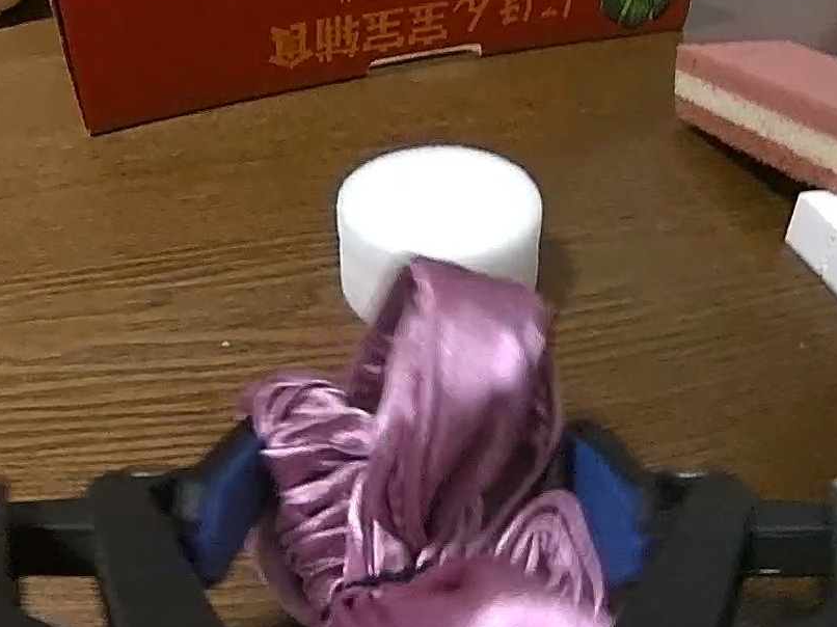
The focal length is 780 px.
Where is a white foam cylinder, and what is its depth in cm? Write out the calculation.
Pixel: (440, 227)
Edge pixels: (337, 243), (542, 204)
Size in the image = √((542 - 337)² + (243 - 204)²) = 209 px
Actual size ≈ 5.8 cm
Distance from the camera = focal length · actual size / size in the image = 780 · 5.8 / 209 = 21.6 cm
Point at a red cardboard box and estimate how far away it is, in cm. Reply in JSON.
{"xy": [375, 20], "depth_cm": 33.9}
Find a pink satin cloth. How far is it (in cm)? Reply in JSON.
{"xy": [437, 445], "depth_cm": 11.7}
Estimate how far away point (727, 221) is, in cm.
26.6
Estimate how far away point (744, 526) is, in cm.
8.4
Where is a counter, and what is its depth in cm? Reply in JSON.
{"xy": [11, 300], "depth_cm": 23.2}
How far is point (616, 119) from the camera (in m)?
0.326
